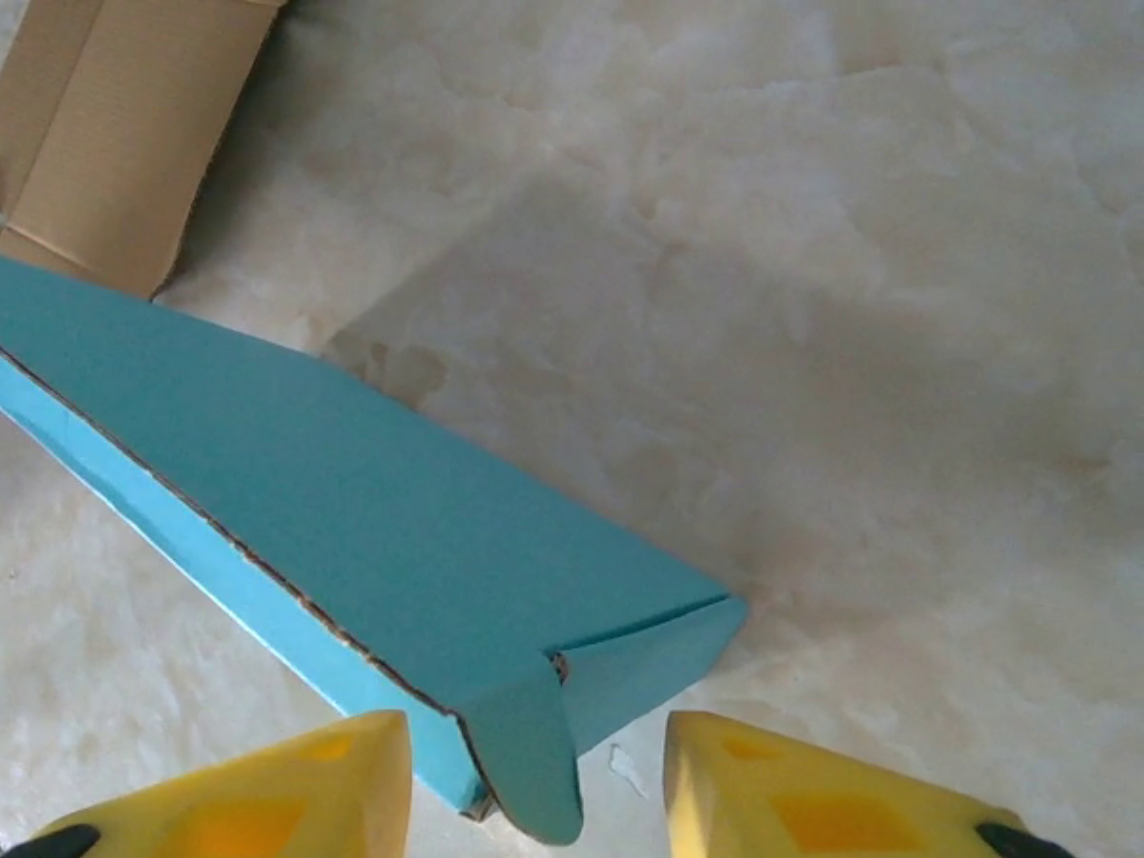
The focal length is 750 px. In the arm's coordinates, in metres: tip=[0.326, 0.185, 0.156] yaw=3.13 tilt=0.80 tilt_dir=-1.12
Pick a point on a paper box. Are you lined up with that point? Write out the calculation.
Paper box: pixel (416, 576)
Where the gripper would land if lowered straight down: (737, 694)
Offset right in the picture ≈ -0.032 m
Offset up in the picture ≈ 0.025 m
Picture right, in the arm's axes = (cos(yaw), sin(yaw)) = (cos(3.13), sin(3.13)) = (-1.000, 0.012)
Picture up, in the arm's axes = (-sin(yaw), cos(yaw)) = (-0.012, -1.000)
Move = offset right × picture right + offset up × picture up = -0.032 × (-1.000, 0.012) + 0.025 × (-0.012, -1.000) = (0.032, -0.025) m
Goal = tip + move = (0.326, 0.185) + (0.032, -0.025) = (0.358, 0.160) m
Distance to move = √(0.032² + (-0.025)²) = 0.041 m
Lined up (within 0.02 m)? 0.041 ≥ 0.02, so no
